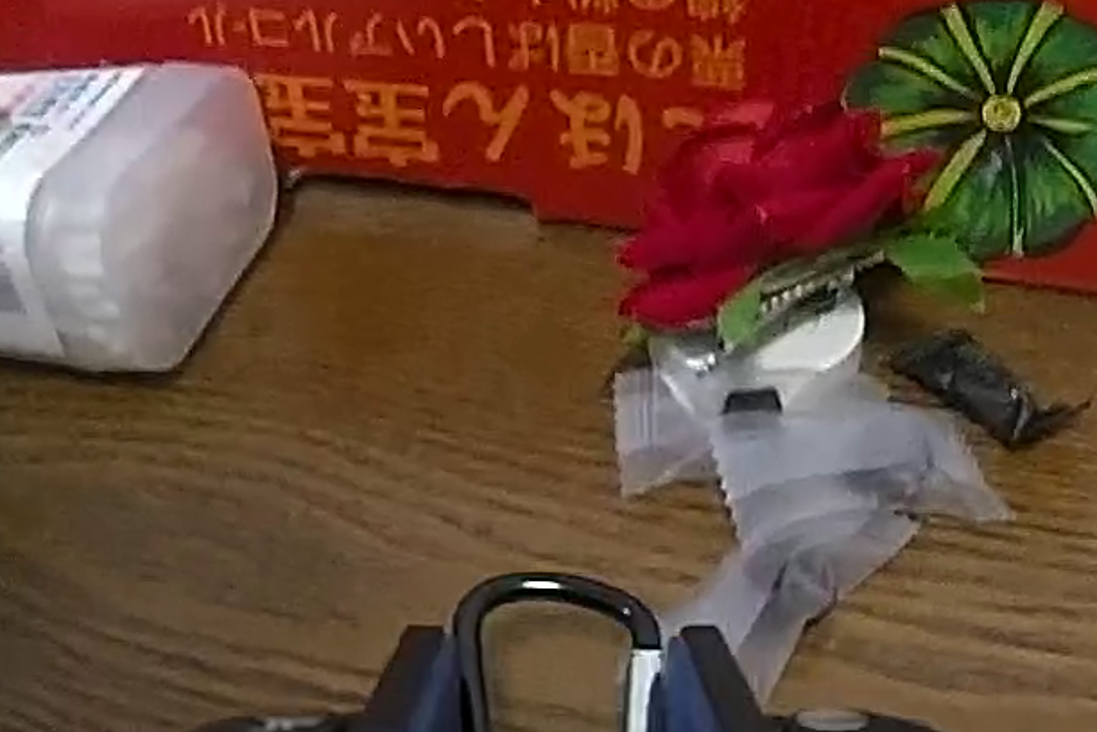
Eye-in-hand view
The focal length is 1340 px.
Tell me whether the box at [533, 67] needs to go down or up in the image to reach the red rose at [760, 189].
Down
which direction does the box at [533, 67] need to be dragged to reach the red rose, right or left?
Right
